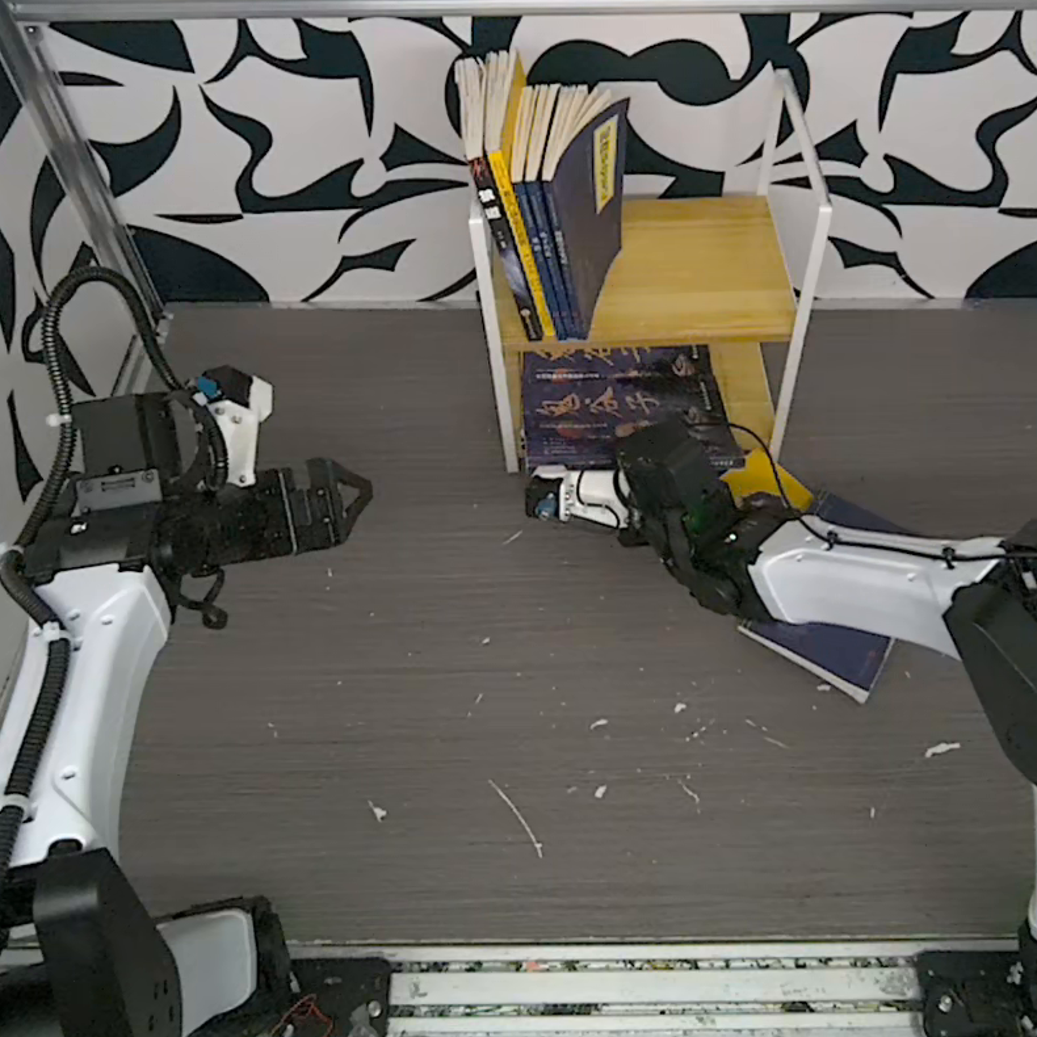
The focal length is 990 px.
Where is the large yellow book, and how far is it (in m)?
(502, 160), 0.778 m
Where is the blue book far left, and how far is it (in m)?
(550, 141), 0.822 m
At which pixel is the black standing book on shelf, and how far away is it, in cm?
(478, 124), 79.2 cm
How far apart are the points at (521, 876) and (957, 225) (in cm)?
87.6
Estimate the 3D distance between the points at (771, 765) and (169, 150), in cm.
90.3
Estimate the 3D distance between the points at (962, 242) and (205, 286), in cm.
94.7
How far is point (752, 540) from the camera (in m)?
0.709
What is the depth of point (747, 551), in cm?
69.6
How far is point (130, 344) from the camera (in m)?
1.279
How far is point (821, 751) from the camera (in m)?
0.890
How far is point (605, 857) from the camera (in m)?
0.835
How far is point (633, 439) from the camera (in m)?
0.767
